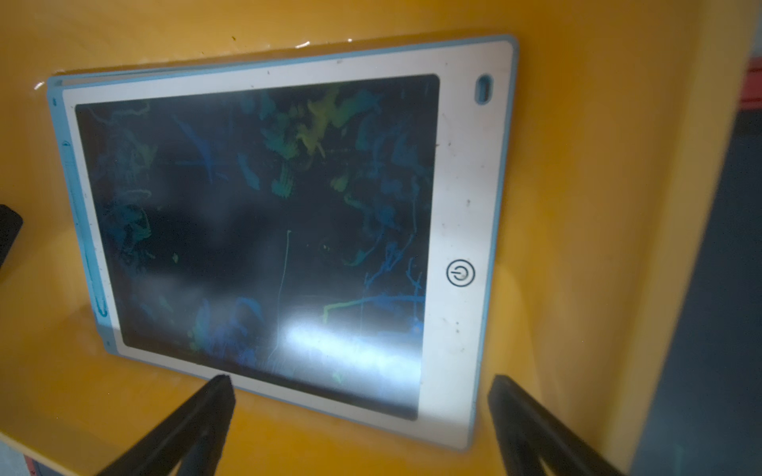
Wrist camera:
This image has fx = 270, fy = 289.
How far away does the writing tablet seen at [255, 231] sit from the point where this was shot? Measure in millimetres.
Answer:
roughly 129 millimetres
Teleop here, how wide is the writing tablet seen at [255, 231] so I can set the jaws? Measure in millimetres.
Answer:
roughly 158 millimetres
